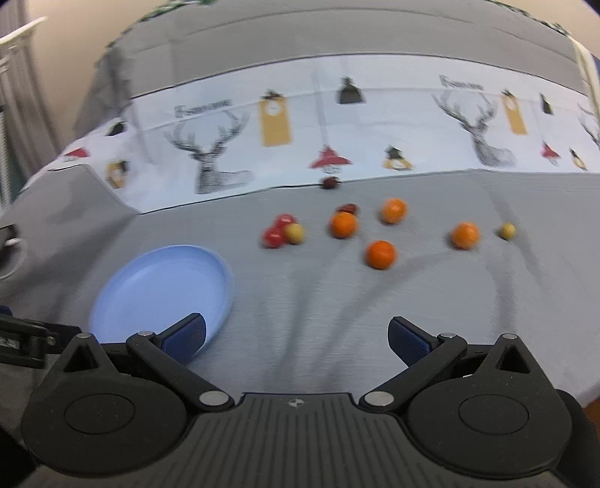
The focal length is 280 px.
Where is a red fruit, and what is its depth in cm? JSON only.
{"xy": [284, 219], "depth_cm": 40.3}
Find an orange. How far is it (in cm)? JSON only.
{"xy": [380, 255], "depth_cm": 32.4}
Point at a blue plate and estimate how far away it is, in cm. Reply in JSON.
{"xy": [169, 283], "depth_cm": 34.4}
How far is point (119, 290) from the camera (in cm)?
33.2
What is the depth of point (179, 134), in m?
0.550
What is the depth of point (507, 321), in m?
0.242
